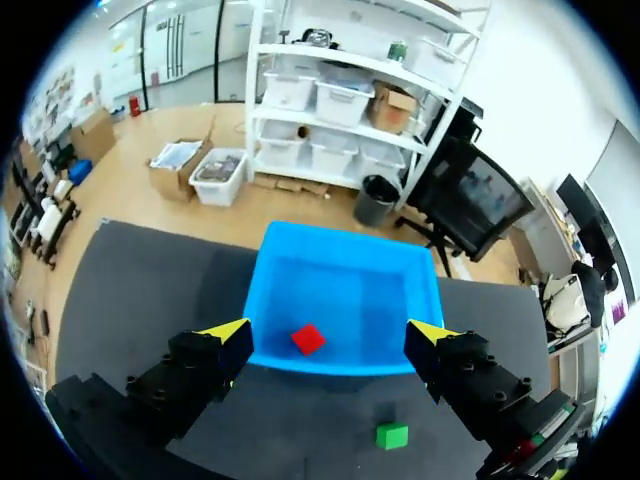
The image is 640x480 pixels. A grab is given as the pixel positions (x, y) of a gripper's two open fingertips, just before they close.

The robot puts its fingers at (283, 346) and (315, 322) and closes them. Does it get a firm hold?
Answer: Yes

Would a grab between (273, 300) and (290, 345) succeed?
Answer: No

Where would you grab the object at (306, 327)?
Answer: [[289, 353], [322, 330]]

